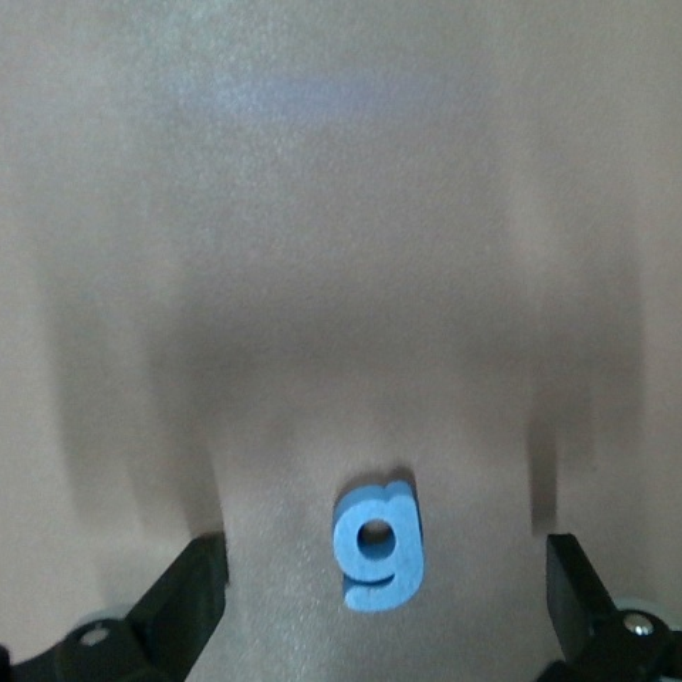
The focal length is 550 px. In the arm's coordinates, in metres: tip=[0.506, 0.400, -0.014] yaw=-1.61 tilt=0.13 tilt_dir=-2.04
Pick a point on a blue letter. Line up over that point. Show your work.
Blue letter: pixel (382, 571)
Where the gripper would land: (385, 543)
Offset right in the image ≈ -0.001 m
Offset up in the image ≈ 0.002 m
Image right, in the arm's axes = (cos(yaw), sin(yaw)) = (cos(-1.61), sin(-1.61)) = (-0.039, -0.999)
Image up, in the arm's axes = (-sin(yaw), cos(yaw)) = (0.999, -0.039)
Move = offset right · image right + offset up · image up = -0.001 · (-0.039, -0.999) + 0.002 · (0.999, -0.039) = (0.002, 0.001) m
Target = tip + move = (0.506, 0.400) + (0.002, 0.001) = (0.508, 0.401) m
Distance to move = √(0.002² + 0.001²) = 0.002 m
Lined up already (within 0.02 m)? 0.002 < 0.02, so yes
